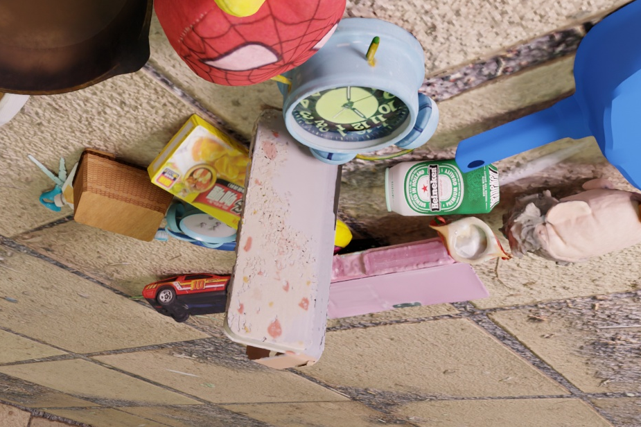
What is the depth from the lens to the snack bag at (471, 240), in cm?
65.6
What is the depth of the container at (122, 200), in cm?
70.0
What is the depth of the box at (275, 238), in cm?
57.6
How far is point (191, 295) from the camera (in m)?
0.95
